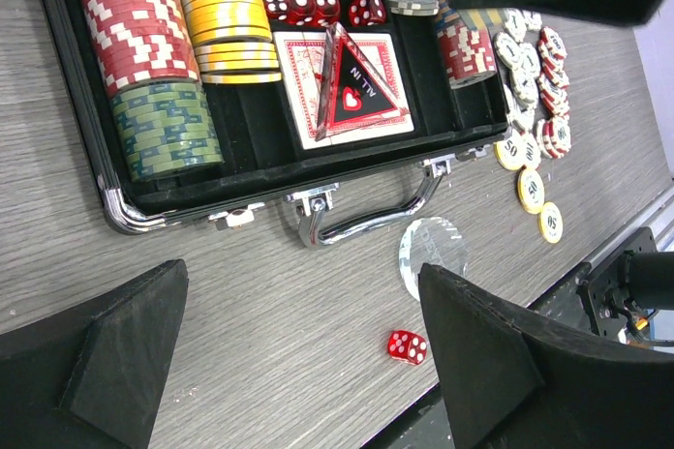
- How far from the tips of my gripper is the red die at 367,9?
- 19.5 centimetres
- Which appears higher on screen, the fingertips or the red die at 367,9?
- The red die at 367,9
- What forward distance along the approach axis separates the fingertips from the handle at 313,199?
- 6.5 centimetres
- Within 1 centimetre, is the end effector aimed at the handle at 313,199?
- No
